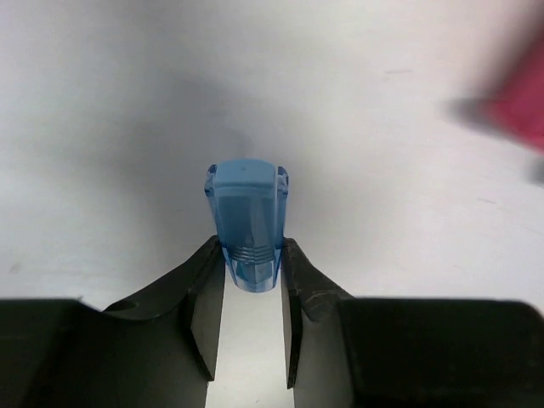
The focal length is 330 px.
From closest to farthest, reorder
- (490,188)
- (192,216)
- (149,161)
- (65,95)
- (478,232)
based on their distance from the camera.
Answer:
(65,95) → (149,161) → (192,216) → (490,188) → (478,232)

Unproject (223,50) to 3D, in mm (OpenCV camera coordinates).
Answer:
(-14, -52, 109)

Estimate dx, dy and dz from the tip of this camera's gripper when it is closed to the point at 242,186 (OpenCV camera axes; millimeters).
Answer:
(-2, -24, -35)

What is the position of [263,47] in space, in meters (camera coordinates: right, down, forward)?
(-0.001, -0.053, 0.111)

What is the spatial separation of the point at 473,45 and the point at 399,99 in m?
0.031

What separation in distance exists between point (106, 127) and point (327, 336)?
10.9cm

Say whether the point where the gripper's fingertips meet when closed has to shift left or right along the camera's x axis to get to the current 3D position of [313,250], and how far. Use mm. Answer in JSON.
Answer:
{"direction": "right", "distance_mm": 32}

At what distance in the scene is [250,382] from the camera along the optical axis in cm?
28.7

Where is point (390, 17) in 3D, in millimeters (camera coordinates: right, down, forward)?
(42, -64, 112)

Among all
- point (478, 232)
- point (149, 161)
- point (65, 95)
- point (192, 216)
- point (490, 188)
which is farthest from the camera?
point (478, 232)

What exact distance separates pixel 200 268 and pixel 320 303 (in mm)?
43

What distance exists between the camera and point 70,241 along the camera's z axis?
15.0 cm

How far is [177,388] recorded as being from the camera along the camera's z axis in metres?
0.073

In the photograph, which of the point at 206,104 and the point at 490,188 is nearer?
the point at 206,104

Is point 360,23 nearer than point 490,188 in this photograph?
Yes

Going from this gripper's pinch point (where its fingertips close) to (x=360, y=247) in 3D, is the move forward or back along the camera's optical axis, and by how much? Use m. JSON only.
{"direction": "forward", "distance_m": 0.041}

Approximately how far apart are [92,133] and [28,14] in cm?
3.9

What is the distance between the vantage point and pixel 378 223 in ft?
0.587

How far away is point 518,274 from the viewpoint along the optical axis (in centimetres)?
24.6

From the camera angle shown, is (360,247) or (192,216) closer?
(192,216)

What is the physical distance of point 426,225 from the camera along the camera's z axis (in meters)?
0.188

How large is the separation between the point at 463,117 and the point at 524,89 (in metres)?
0.022

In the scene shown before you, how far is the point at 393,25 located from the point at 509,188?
122 mm

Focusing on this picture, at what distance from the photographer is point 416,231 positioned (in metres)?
0.190

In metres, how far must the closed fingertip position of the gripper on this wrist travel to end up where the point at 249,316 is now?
0.086

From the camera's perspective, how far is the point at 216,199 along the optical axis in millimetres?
118

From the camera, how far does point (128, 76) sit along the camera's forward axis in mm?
109
